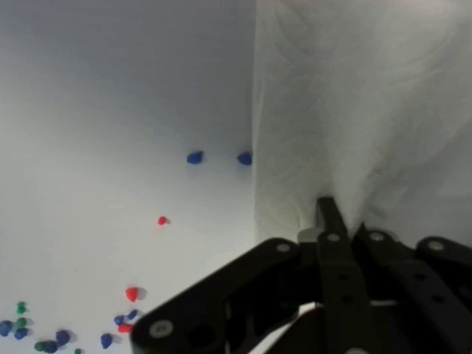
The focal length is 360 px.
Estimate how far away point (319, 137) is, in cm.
16.1
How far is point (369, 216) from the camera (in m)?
0.17
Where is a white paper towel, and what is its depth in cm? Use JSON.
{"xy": [373, 77], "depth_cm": 15.2}
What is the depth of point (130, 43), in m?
0.15
